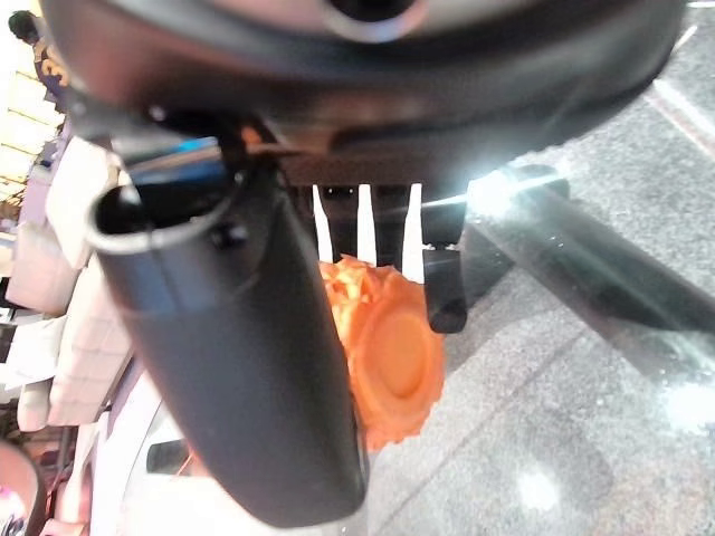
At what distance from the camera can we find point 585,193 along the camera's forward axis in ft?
1.540

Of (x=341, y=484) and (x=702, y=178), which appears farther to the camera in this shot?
(x=702, y=178)

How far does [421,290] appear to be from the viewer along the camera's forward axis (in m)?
0.131

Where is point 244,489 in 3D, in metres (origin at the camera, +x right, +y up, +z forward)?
(-0.020, -0.038, 0.059)

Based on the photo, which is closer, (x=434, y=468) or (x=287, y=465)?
(x=287, y=465)

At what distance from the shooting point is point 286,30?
40 mm

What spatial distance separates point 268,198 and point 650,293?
0.139 meters

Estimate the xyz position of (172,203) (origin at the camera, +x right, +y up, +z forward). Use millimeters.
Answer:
(-26, 10, 48)

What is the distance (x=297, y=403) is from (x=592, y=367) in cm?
48.0

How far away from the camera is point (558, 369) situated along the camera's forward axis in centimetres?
44.3

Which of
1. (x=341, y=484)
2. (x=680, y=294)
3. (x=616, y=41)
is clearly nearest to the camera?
(x=616, y=41)

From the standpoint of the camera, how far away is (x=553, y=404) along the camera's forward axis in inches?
17.19

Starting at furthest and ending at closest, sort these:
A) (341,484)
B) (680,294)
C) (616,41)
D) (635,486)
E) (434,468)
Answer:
(434,468) → (635,486) → (680,294) → (341,484) → (616,41)

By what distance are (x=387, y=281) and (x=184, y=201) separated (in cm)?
8.2

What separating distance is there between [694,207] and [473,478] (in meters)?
0.442

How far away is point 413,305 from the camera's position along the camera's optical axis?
0.418ft

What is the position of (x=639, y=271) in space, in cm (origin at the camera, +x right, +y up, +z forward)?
(10.4, 0.2, 12.4)

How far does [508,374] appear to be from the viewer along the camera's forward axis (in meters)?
0.484

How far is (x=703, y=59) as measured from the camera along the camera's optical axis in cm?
41.7

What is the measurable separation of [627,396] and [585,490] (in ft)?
0.397

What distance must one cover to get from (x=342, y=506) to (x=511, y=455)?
0.475 meters

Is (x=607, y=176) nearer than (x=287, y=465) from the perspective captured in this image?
No

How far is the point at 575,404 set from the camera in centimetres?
42.1
